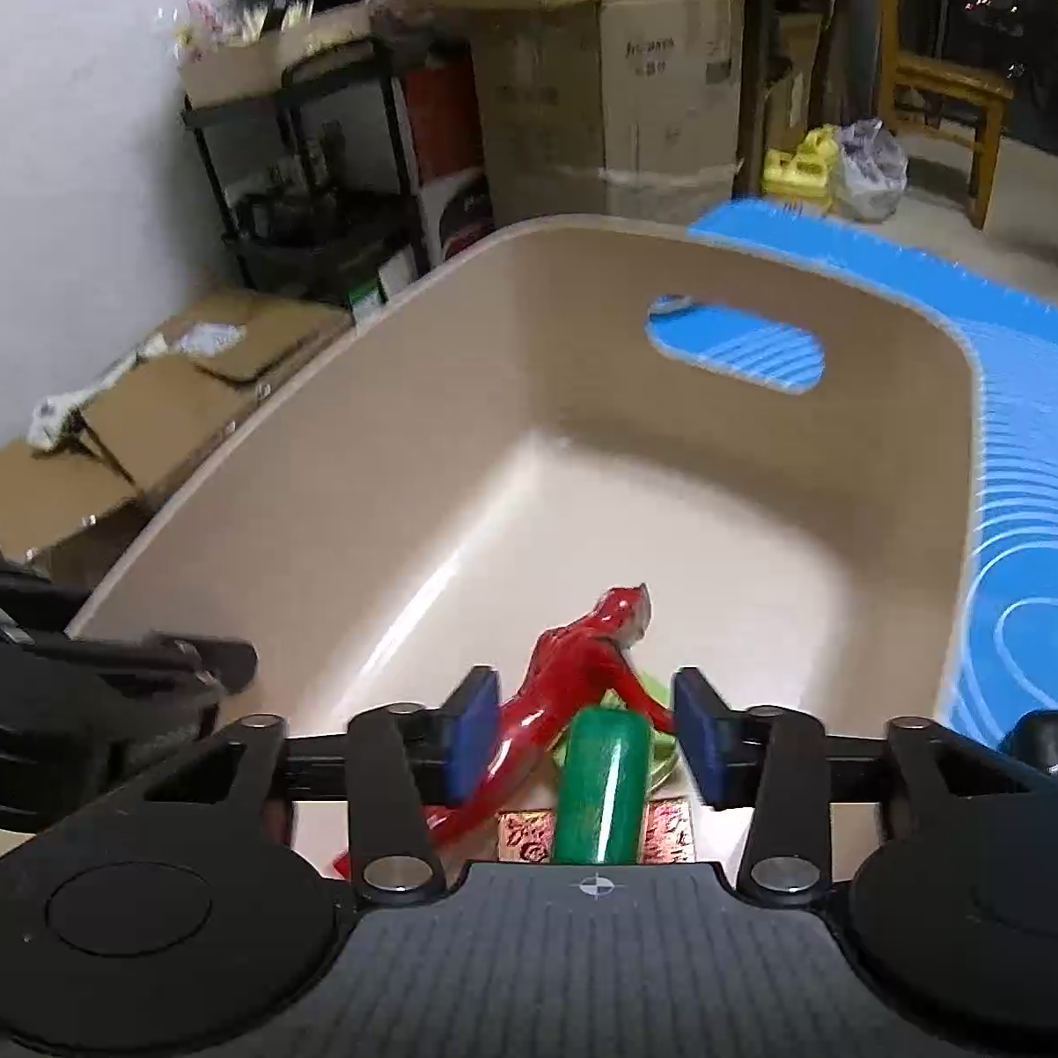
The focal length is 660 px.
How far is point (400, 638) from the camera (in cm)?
26.7
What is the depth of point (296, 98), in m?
0.634
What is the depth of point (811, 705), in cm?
23.9
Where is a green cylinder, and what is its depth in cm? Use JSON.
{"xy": [602, 793], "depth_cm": 16.8}
